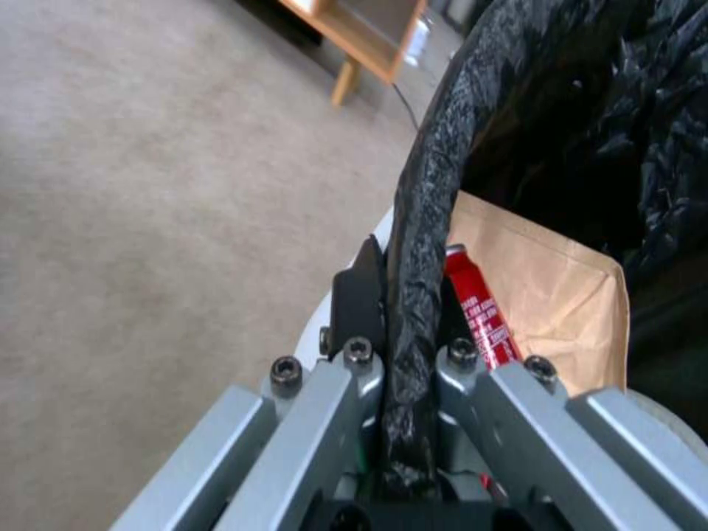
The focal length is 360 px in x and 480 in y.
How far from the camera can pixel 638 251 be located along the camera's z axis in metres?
0.197

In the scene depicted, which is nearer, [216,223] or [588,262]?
[588,262]

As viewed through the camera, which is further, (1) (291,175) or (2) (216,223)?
(1) (291,175)

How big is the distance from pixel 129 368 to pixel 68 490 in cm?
12.4

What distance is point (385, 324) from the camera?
3.94 inches

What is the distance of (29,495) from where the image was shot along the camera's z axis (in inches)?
14.81

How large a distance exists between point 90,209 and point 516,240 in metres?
0.658

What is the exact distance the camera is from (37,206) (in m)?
0.549

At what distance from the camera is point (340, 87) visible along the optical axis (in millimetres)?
1197

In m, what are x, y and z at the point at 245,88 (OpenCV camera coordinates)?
(-0.303, -0.367, 1.007)

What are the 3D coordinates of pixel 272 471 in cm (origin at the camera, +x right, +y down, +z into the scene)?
(-1.5, 2.8, 6.4)

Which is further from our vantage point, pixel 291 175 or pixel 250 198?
pixel 291 175

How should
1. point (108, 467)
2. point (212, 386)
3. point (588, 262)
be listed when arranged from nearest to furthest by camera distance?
point (588, 262) → point (108, 467) → point (212, 386)

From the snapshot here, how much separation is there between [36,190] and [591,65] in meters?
0.726

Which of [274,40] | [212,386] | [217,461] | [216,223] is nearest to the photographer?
[217,461]

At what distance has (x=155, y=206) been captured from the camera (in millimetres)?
647

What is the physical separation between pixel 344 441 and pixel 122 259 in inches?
23.80

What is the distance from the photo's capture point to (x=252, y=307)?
62.8 cm

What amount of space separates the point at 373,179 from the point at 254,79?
1.369 feet

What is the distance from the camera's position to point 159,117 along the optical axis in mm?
781

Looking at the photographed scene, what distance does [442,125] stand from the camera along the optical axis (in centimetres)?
10.4

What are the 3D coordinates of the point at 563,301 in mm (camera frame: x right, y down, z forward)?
(104, 14, 176)

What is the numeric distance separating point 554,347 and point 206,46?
1121 mm
